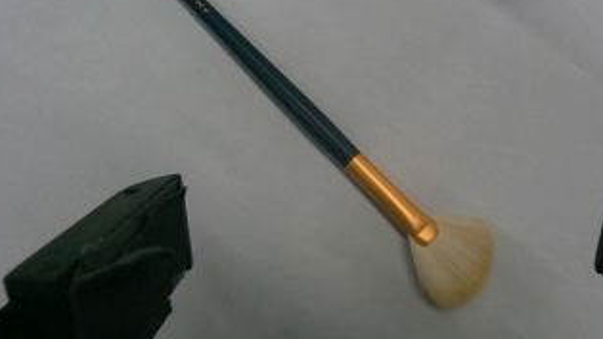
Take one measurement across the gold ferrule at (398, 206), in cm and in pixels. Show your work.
True span ≈ 3.5 cm
Edges: (352, 160), (432, 240)
Span in the image = √((432 − 352)² + (240 − 160)²) = 113 px
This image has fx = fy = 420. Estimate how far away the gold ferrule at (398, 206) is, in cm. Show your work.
Distance = focal length × true span ÷ span in the image = 420 × 3.5 ÷ 113 = 13.0 cm
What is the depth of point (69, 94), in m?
0.144
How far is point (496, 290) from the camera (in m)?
0.133
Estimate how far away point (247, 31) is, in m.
0.148
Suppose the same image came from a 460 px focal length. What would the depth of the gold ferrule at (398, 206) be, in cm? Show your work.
Distance = focal length × true span ÷ span in the image = 460 × 3.5 ÷ 113 = 14.2 cm
